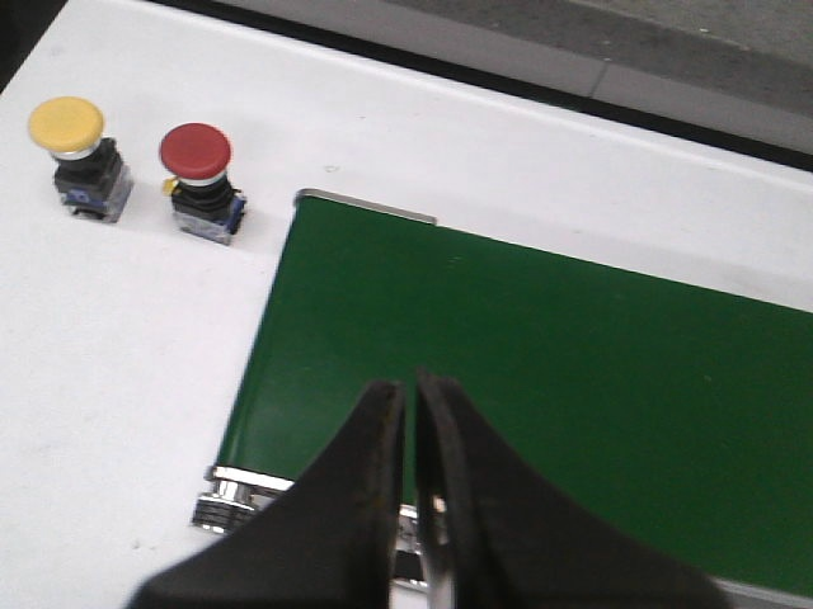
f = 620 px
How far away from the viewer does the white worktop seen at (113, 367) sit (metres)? ~0.355 m.
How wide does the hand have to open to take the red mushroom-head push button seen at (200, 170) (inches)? ~1.5 in.
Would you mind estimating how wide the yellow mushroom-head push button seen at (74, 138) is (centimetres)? ~3.7 cm.
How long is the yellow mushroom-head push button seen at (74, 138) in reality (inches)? ~3.1 in.
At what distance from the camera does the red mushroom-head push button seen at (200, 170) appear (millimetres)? ~338 mm.
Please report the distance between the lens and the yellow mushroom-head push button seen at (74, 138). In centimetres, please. ~33.5 cm.
